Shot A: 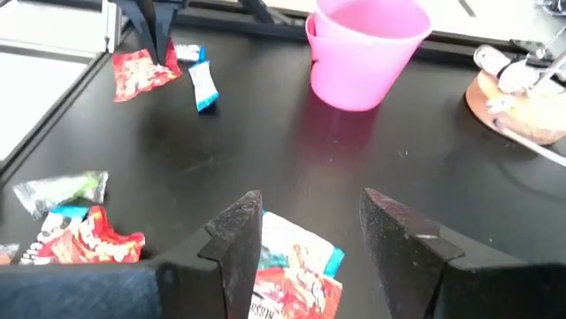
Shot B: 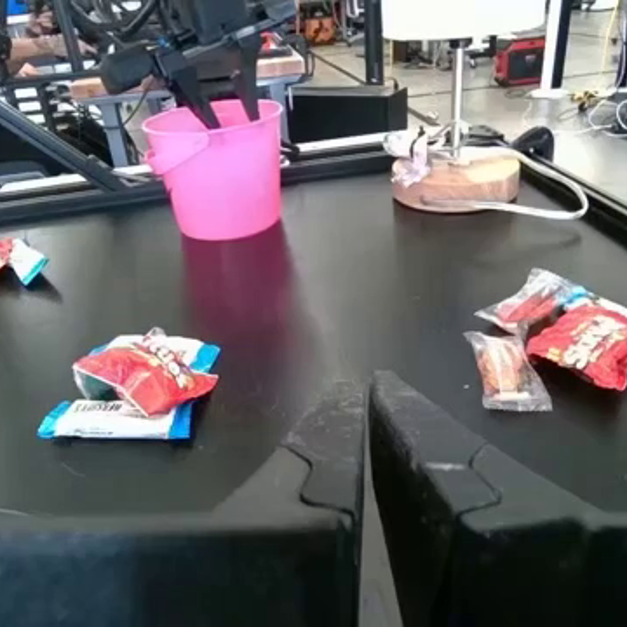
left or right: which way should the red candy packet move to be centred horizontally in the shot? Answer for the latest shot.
Right.

